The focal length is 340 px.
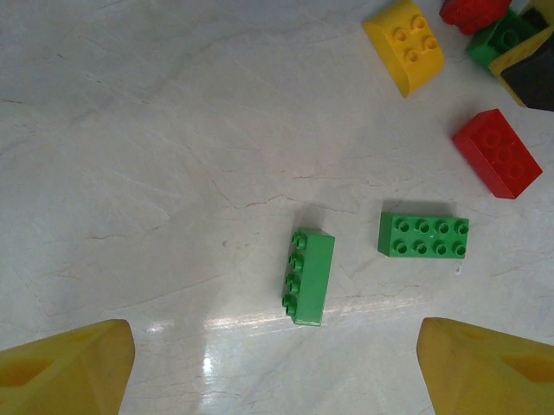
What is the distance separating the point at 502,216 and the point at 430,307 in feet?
0.32

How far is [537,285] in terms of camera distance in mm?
294

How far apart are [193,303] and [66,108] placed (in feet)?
0.53

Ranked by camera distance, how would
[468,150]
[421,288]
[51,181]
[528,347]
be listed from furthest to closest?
1. [421,288]
2. [468,150]
3. [51,181]
4. [528,347]

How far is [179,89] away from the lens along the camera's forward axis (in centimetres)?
23.5

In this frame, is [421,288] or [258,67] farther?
[421,288]

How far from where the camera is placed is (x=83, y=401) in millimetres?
70

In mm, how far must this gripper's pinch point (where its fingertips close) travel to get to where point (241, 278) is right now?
166

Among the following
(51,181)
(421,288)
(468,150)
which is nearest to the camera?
(51,181)

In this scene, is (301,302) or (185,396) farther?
(185,396)

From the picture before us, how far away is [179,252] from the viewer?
24.7 centimetres

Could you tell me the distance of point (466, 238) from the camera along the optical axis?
0.26 metres

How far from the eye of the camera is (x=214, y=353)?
25.9 centimetres

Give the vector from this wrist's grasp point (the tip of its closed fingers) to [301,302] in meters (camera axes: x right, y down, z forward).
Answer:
(0.019, 0.028, 0.138)

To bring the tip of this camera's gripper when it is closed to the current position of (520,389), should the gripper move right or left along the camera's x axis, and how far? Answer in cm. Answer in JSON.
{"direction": "right", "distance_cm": 4.2}

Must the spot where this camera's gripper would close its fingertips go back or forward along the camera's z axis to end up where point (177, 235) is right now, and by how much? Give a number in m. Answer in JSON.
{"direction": "forward", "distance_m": 0.153}

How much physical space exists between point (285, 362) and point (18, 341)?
0.19 meters

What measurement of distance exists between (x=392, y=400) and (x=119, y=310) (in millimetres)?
235

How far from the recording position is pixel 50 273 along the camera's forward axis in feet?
0.77

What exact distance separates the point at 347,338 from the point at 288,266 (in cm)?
7.9

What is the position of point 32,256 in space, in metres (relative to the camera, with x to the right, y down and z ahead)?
(-0.166, 0.033, 0.233)

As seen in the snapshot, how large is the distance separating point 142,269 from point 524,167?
0.29 m

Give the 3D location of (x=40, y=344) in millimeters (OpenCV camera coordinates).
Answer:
(-51, 30, 74)

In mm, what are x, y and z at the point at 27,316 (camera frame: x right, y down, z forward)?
(-172, 76, 236)

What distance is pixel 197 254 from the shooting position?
249 mm

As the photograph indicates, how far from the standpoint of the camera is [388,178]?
0.26 m

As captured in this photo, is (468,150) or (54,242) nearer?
(54,242)
